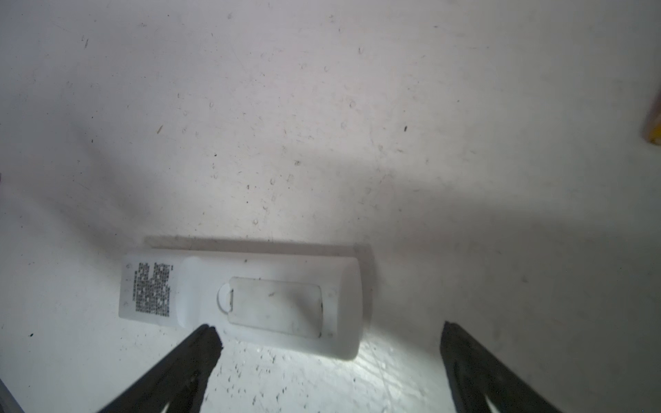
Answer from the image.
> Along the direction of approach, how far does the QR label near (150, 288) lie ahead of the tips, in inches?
Approx. 2.4 inches
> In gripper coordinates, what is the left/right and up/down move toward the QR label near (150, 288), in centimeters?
Left 12.7 centimeters, down 3.9 centimeters
